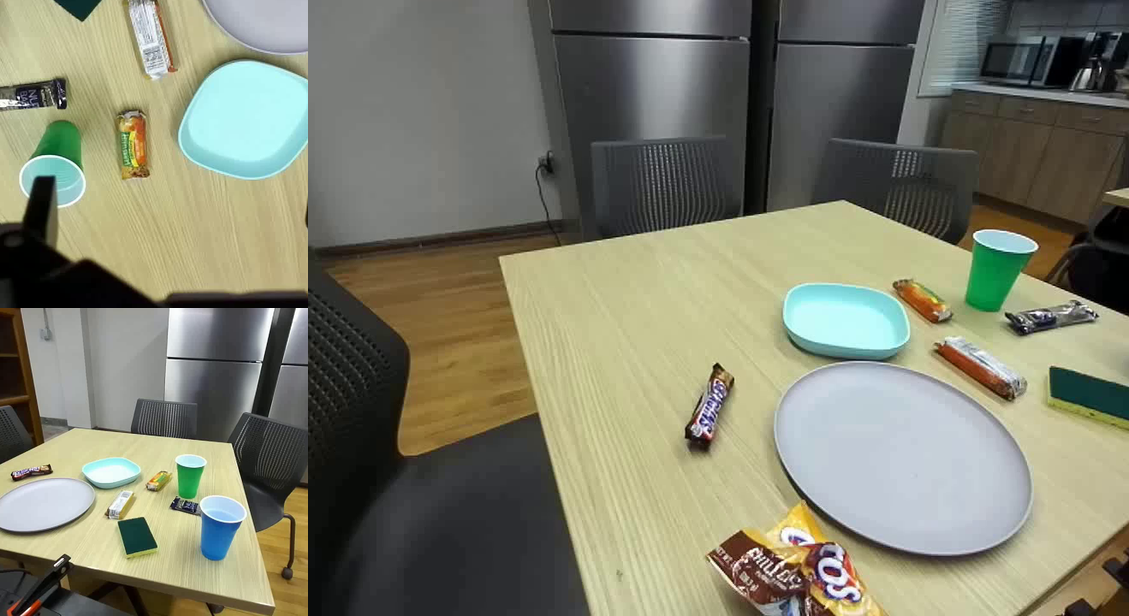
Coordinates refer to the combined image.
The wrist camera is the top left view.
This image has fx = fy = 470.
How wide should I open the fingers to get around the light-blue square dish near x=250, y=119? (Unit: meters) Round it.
0.18m
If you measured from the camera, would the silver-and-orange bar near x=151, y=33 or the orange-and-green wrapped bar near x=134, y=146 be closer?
The silver-and-orange bar
